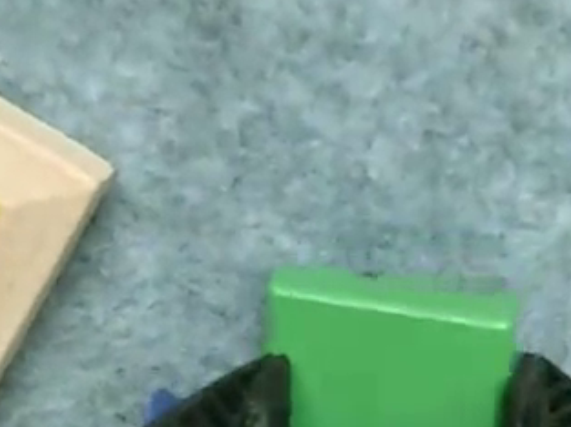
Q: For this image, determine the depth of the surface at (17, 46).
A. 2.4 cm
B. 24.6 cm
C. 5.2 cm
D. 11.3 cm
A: D
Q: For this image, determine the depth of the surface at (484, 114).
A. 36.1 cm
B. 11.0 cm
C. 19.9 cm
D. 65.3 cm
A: B
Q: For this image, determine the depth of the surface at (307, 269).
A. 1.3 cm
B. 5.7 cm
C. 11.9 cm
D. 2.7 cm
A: C
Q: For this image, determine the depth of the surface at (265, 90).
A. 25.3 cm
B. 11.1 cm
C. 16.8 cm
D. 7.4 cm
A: B
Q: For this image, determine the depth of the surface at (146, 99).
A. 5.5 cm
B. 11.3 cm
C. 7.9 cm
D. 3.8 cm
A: B
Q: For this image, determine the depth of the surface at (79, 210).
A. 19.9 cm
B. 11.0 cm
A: B
